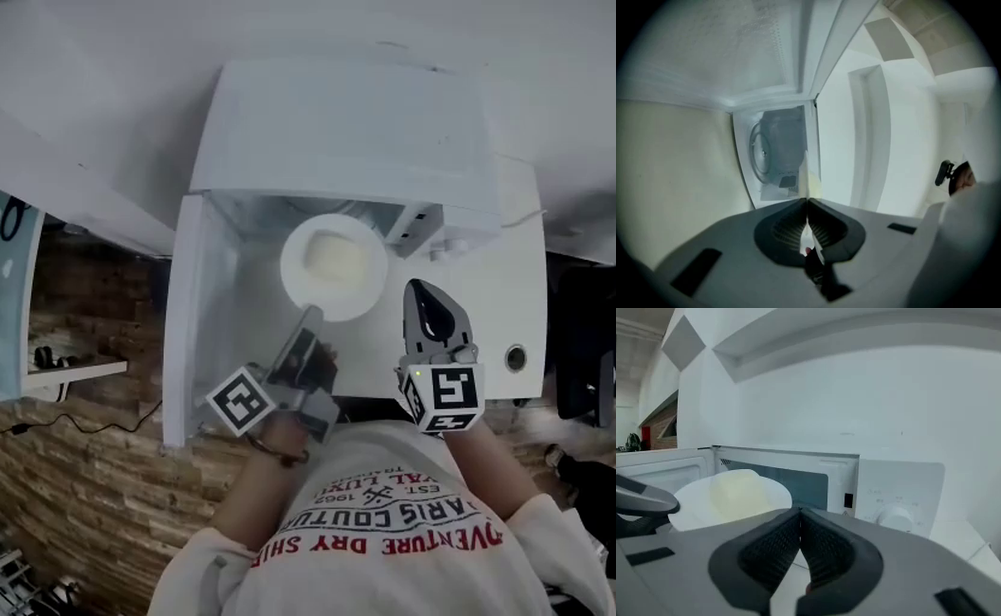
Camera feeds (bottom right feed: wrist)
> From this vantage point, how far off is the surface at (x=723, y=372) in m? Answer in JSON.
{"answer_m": 0.58}
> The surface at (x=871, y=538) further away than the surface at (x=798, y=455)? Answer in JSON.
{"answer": false}
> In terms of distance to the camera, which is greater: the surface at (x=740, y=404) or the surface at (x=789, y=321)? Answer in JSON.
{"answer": "surface at (x=740, y=404)"}
